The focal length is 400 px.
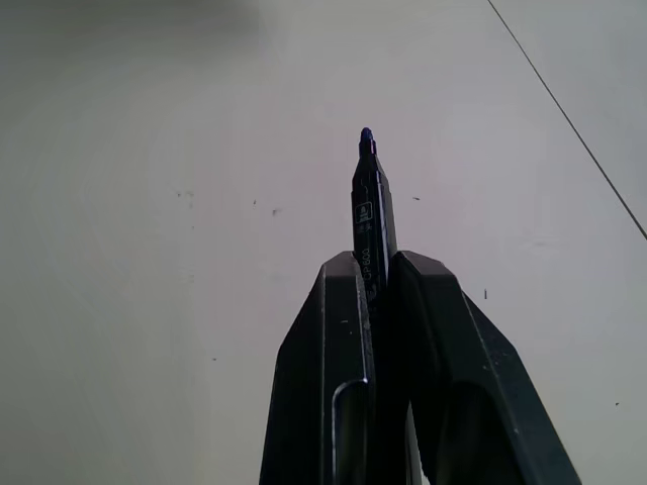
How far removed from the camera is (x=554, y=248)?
23.1cm

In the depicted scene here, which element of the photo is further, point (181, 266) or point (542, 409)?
point (181, 266)

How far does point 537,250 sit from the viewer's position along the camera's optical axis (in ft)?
0.750

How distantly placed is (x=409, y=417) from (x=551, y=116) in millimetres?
284

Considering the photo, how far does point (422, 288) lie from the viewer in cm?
7.1

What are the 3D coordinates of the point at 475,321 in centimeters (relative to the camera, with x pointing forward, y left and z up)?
(6.5, -2.6, -1.3)

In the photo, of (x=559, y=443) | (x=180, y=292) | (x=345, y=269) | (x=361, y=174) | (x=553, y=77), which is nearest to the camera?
(x=559, y=443)

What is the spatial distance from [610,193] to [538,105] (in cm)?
8.0

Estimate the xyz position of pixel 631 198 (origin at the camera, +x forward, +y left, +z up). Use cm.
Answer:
(25.4, -20.1, 2.8)

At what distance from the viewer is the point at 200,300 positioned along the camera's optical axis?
193 mm

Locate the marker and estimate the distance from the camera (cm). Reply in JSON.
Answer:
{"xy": [368, 207], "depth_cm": 9.8}

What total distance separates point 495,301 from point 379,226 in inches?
5.71

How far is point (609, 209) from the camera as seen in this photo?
9.75 inches

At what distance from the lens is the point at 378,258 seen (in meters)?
0.091

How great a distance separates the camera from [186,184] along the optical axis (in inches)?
8.85

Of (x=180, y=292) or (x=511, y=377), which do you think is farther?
(x=180, y=292)

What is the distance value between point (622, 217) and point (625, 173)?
0.124 ft

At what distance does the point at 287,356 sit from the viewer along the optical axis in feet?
0.210
